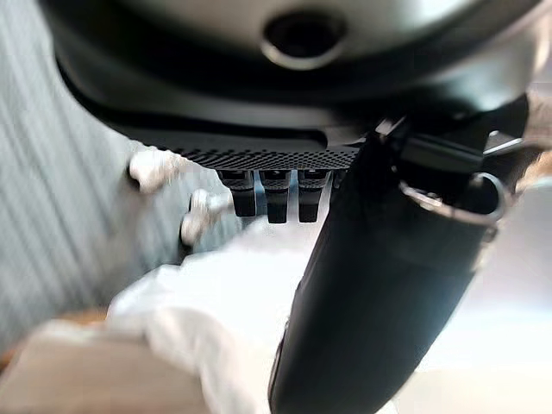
How long would a straight line from pixel x=433, y=149 to pixel x=310, y=186 be in cm? Answer in a sentence.
=> The direct distance between pixel x=433, y=149 and pixel x=310, y=186 works out to 9.8 cm.
Give me the depth of pixel x=162, y=231. [cm] Tell me briefly.
=> By my estimate, pixel x=162, y=231 is 90.7 cm from the camera.
What depth would a depth sensor at the camera report for pixel x=308, y=312 in cm? Tell me briefly.
=> Pixel x=308, y=312 sits 6.7 cm from the camera.
Depth of pixel x=433, y=149 from the viewer in cm? Tell me briefly.
=> Measured from the camera, pixel x=433, y=149 is 6.0 cm away.
When you look at this picture and think about how far things are from the camera, which would you say is nearer, pixel x=312, y=360 or pixel x=310, y=186? Answer in a sentence.
=> From the camera's viewpoint, the closer of pixel x=312, y=360 and pixel x=310, y=186 is pixel x=312, y=360.
